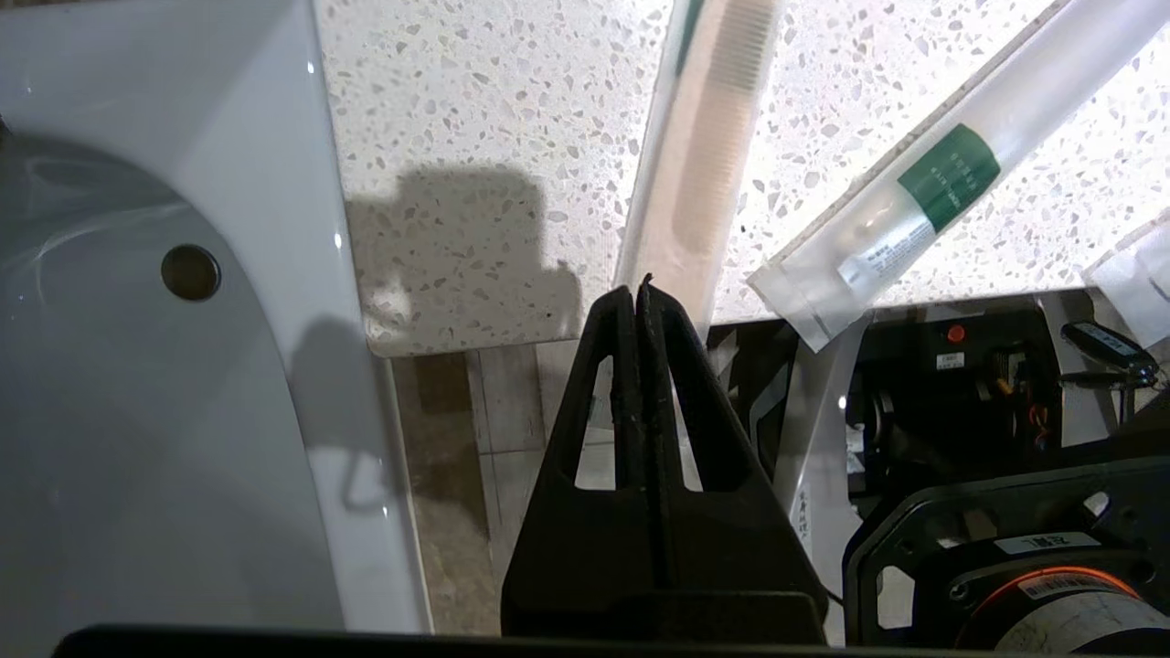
The width of the green label seen at <952, 175> is 1.1in.
From the viewpoint of this photo, the green label seen at <952, 175> is 7.7in away.
